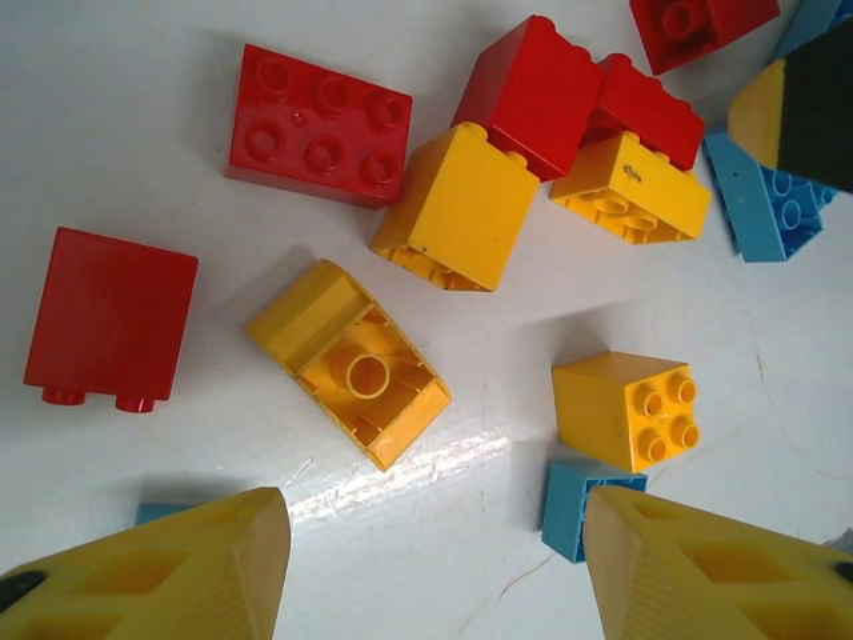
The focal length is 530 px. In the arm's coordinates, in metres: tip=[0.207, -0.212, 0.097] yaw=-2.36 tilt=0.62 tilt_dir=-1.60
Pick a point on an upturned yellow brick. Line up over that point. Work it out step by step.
Upturned yellow brick: pixel (363, 372)
Spot straight below the gripper: (317, 422)
Gap right in the picture ~ 0.009 m
Gap up in the picture ~ 0.018 m
Picture right, in the arm's axes = (cos(yaw), sin(yaw)) = (cos(-2.36), sin(-2.36)) = (-0.710, -0.704)
Picture up, in the arm's axes = (-sin(yaw), cos(yaw)) = (0.704, -0.710)
Move = gap right * picture right + gap up * picture up = 0.009 * (-0.710, -0.704) + 0.018 * (0.704, -0.710) = (0.006, -0.019) m
New position = tip + move = (0.207, -0.212) + (0.006, -0.019) = (0.213, -0.231) m
Length of the move = sqrt(0.006**2 + (-0.019)**2) = 0.01992 m
Lined up before the move (within 0.02 m)? 0.01992 < 0.02, so yes
